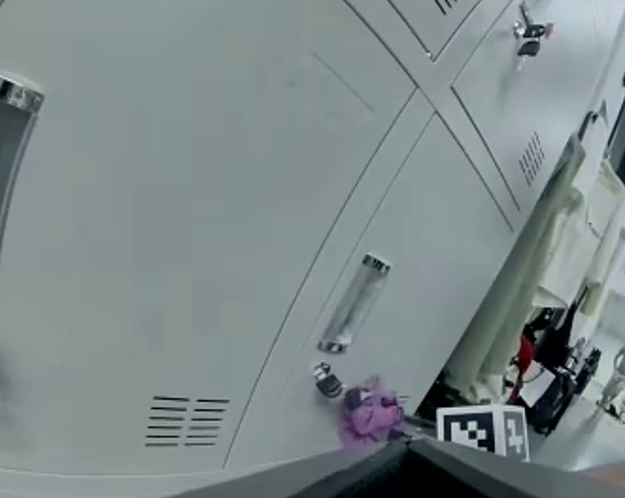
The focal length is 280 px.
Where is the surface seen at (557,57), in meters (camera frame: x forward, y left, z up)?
(0.293, -0.327, 0.311)

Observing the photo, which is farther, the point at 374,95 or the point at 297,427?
the point at 297,427

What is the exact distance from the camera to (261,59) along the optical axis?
0.174 m

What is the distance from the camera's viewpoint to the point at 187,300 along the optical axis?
202 millimetres

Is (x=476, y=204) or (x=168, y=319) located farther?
(x=476, y=204)

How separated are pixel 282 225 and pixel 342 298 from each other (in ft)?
0.307

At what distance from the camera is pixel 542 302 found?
919 millimetres

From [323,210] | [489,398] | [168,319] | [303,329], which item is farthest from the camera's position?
[489,398]

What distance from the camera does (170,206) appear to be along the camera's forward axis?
180mm

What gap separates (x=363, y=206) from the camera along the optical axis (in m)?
0.243

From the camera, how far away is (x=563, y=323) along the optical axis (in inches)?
54.28

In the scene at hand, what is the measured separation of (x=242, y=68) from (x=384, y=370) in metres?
0.338

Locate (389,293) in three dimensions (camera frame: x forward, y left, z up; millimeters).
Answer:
(292, -80, -46)

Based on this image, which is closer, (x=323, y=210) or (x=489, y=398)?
(x=323, y=210)

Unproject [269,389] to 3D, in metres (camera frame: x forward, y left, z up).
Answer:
(0.259, 0.047, -0.131)

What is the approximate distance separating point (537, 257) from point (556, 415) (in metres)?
1.419

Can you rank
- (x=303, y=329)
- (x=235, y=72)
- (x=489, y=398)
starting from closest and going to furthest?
1. (x=235, y=72)
2. (x=303, y=329)
3. (x=489, y=398)

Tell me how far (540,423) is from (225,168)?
2.098 meters

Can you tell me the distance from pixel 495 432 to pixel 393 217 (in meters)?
0.227

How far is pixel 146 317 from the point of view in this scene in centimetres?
19.1

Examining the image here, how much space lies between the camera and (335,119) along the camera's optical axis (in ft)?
0.681

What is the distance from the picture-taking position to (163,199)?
17.7 centimetres
